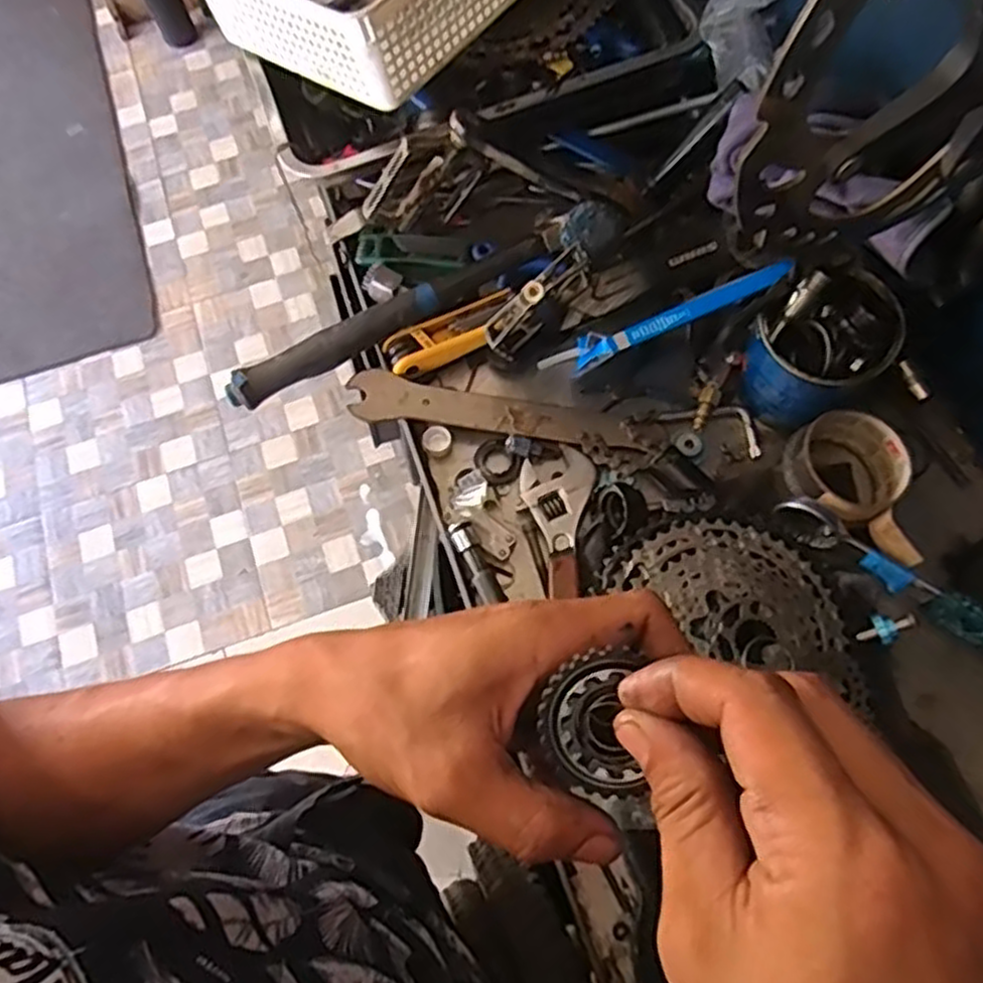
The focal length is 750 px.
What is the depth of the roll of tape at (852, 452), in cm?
58.0
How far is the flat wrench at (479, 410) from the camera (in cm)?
62.7
